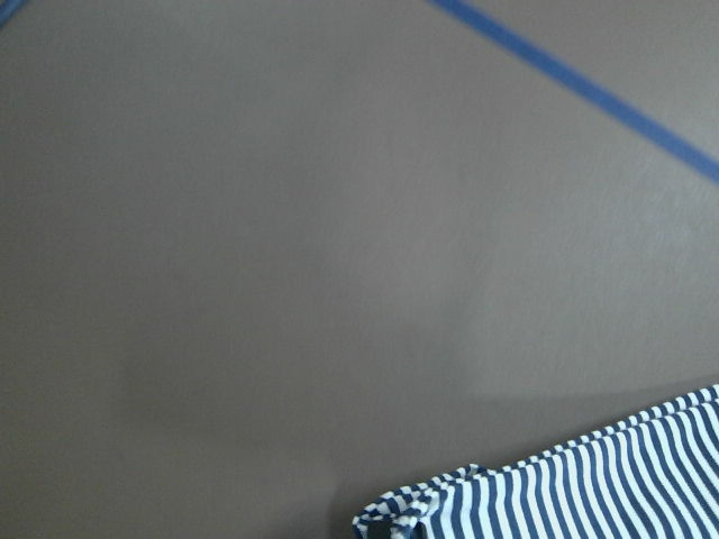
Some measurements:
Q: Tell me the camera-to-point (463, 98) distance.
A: Depth: 25.6 centimeters.
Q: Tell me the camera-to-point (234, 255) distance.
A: Depth: 22.9 centimeters.
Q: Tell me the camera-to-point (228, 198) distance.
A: Depth: 23.5 centimeters.
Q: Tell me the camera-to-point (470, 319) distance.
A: Depth: 22.6 centimeters.
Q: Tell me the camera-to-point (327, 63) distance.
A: Depth: 25.3 centimeters.
